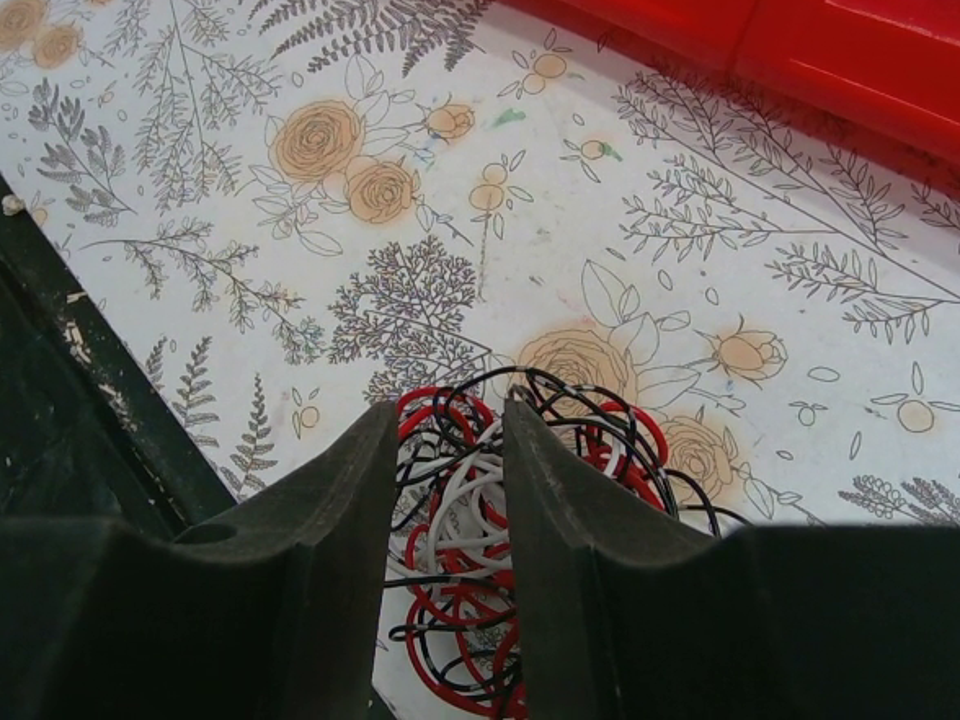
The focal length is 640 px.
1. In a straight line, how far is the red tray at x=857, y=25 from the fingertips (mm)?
157
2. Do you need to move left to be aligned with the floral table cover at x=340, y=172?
yes
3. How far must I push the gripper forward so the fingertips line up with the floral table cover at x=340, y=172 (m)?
0.134
